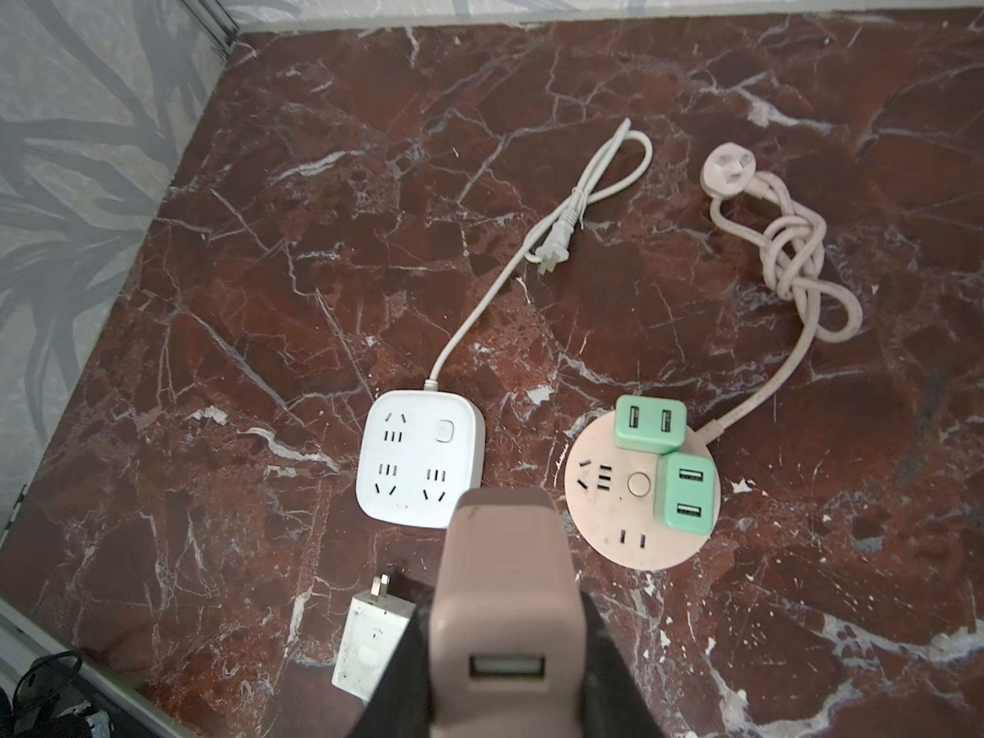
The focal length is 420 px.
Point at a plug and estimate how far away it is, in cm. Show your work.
Location: (648, 419)
Edges: (615, 421), (685, 428)
Size in pixels = √((685 - 615)² + (428 - 421)²) = 70 px
Actual size ≈ 4.0 cm
Distance = focal length × actual size / size in pixels = 420 × 4.0 / 70 = 24.0 cm
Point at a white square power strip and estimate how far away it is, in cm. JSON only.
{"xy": [423, 432], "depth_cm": 33.2}
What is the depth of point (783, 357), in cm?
30.5
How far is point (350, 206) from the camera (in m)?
0.452
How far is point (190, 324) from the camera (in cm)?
47.2
